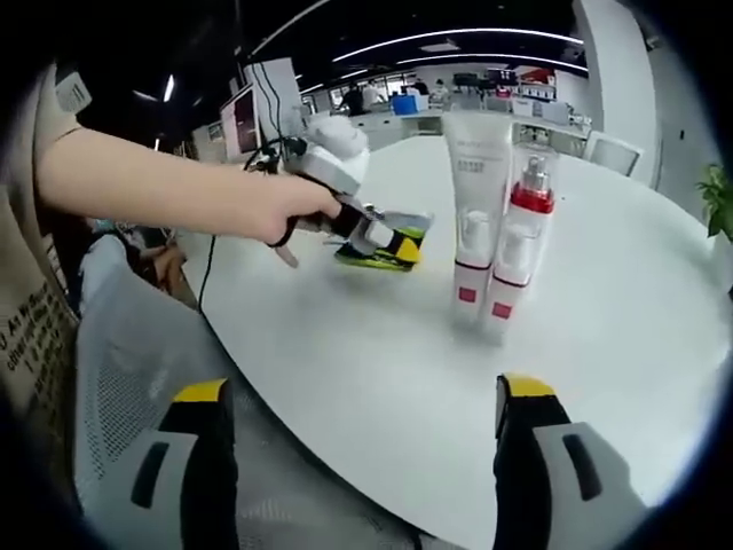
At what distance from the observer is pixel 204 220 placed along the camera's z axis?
6.73 inches

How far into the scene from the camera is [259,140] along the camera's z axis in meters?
0.552

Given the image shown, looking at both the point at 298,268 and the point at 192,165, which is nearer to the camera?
the point at 192,165

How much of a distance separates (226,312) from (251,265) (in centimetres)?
11.4

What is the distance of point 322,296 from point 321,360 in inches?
3.74

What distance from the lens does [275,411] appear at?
7.51 inches

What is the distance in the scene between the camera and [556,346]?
0.174 m

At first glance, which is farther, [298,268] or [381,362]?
[298,268]

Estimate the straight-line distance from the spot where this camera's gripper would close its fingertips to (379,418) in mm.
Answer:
78

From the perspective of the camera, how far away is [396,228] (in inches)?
15.30

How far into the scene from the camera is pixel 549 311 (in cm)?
20.6

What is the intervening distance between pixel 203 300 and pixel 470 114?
18.07 inches

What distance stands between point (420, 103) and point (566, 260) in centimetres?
311.8

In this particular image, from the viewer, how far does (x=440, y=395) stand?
0.581 feet

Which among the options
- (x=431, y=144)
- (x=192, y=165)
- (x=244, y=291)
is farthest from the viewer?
(x=431, y=144)

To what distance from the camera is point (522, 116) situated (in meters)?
1.774

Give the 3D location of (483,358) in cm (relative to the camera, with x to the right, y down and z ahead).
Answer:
(11.0, 7.6, 19.2)

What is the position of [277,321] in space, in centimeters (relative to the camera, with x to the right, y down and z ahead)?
(-10.8, 5.8, 28.5)

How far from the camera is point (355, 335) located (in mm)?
247

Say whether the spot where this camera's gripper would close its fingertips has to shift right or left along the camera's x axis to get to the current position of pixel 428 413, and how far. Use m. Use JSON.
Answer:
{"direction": "right", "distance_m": 0.042}

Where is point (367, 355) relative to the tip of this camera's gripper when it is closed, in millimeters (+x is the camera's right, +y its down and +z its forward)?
(-8, 23, 97)

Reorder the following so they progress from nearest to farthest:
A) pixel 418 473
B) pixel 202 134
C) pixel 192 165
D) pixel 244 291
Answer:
1. pixel 418 473
2. pixel 192 165
3. pixel 244 291
4. pixel 202 134

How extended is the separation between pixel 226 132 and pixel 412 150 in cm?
71.0

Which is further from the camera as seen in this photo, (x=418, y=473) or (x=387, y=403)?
(x=387, y=403)

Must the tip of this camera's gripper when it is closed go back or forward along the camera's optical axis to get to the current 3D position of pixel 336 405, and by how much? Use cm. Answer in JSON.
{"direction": "forward", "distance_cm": 6.2}

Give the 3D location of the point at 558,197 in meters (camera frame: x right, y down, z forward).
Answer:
(0.431, -0.172, 0.385)

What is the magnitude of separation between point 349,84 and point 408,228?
571.1 centimetres
